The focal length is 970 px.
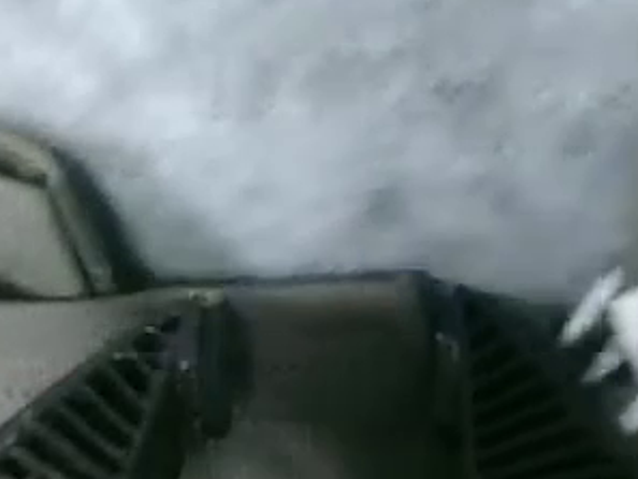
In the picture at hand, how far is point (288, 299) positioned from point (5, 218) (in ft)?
0.134

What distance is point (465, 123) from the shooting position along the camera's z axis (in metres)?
0.113

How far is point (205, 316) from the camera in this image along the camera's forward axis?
0.410ft

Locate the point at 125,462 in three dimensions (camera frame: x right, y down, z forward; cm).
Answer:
(-2.0, 2.3, 10.2)

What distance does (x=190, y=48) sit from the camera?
0.379 ft

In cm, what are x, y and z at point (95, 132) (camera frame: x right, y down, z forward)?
(-3.0, -1.4, 12.8)

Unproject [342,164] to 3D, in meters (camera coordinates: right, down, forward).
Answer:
(0.003, -0.009, 0.121)

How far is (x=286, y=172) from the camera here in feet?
0.406

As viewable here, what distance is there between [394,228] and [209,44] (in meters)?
0.033

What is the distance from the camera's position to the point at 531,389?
11.1 centimetres

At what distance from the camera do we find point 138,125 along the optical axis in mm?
125

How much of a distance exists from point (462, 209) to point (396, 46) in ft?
0.077

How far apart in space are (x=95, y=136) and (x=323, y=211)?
0.104 feet

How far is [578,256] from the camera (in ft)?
0.398

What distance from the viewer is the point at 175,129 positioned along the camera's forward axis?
0.124 metres

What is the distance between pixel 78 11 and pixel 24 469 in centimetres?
5.3

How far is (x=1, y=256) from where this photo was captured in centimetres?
13.6

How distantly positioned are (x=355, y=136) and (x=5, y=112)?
48 mm
